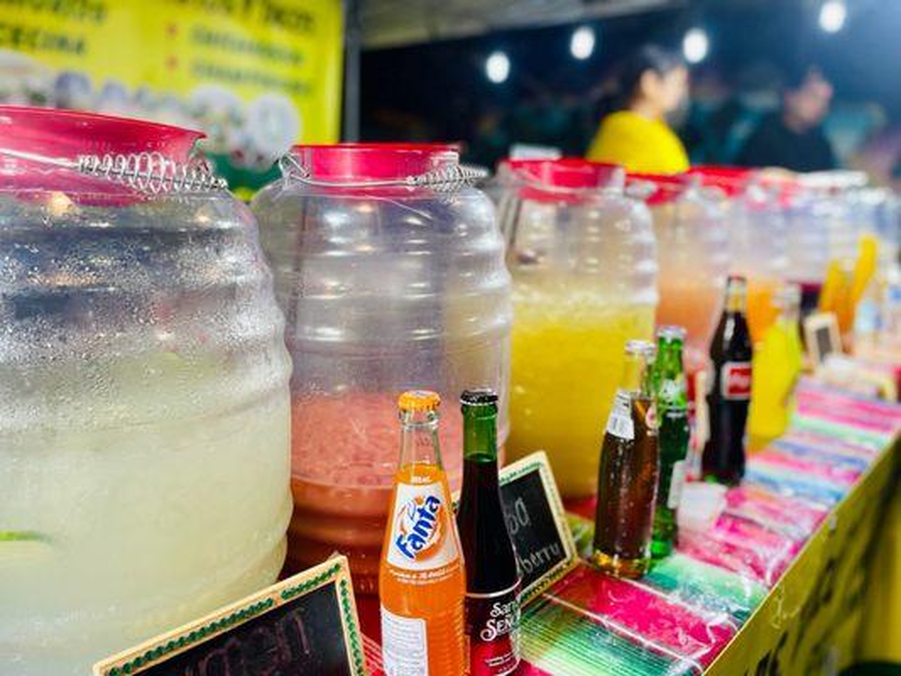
Seen from the camera, the glass soda bottle near 627,470 lies at a depth of 112.3 centimetres.
When the glass soda bottle near 627,470 is compared to the red lid on dispenser near 372,159, the one with the greater longest dimension is the glass soda bottle.
The true width of the glass soda bottle near 627,470 is 6.0 centimetres.
